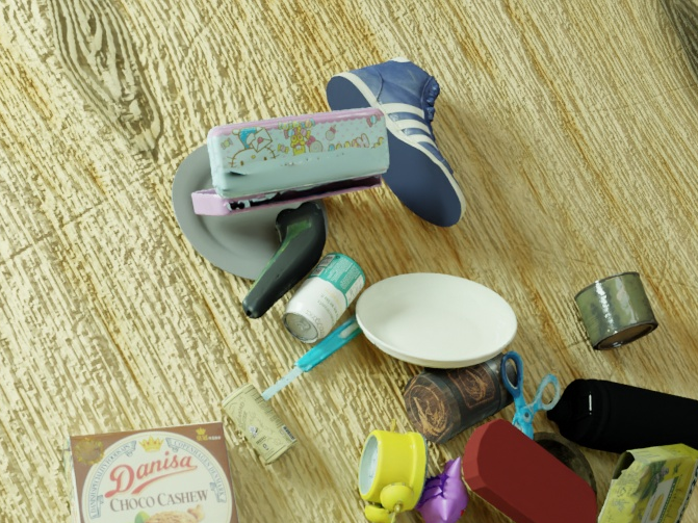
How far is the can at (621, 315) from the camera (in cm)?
123.5
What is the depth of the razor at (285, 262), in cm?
103.2
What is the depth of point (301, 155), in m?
0.990
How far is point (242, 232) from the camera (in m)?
1.063
